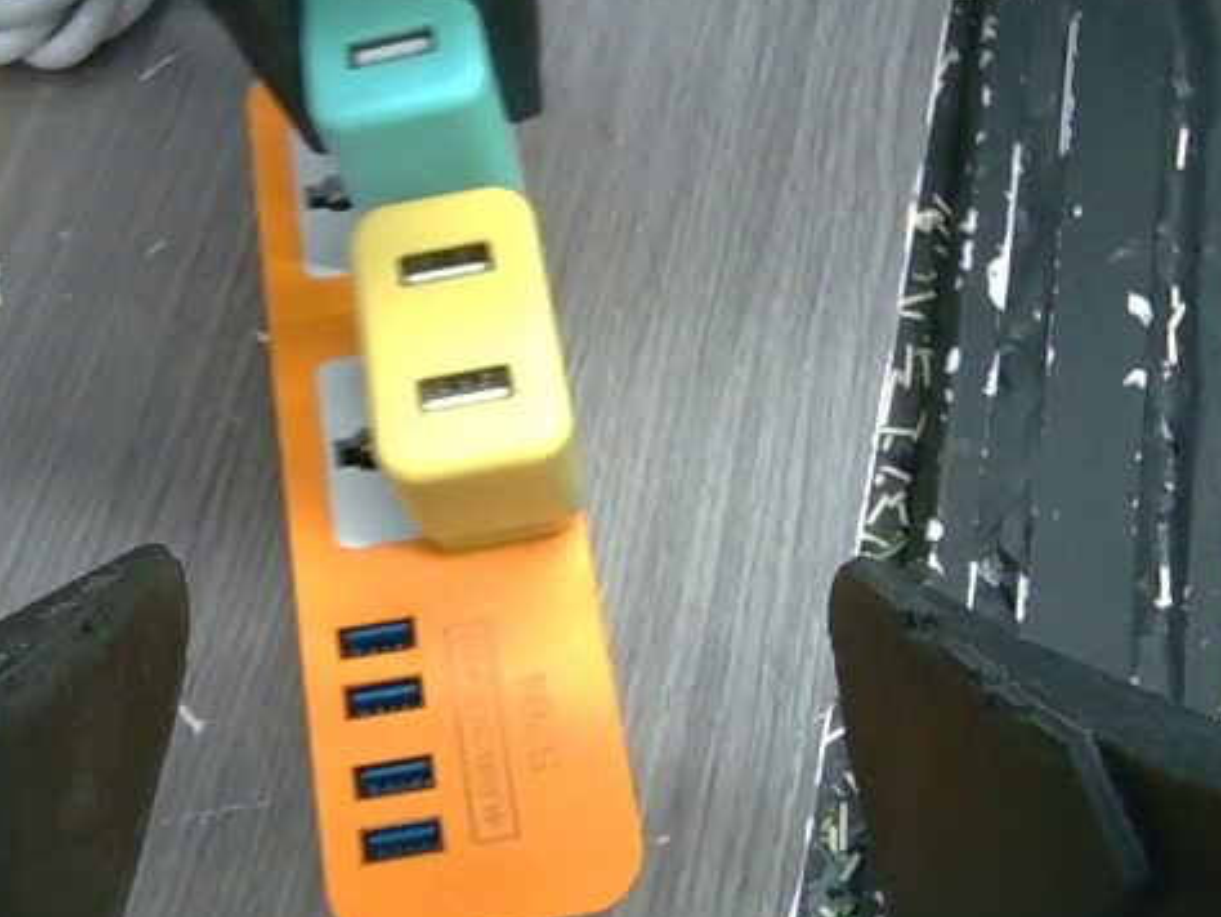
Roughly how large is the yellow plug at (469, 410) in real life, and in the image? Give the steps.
Physical size ≈ 5.1 cm
Endpoints: (431, 200), (493, 542)
Apparent size = √((493 − 431)² + (542 − 200)²) = 348 px
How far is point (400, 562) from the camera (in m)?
0.179
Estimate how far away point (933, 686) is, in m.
0.110
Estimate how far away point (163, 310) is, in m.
0.237
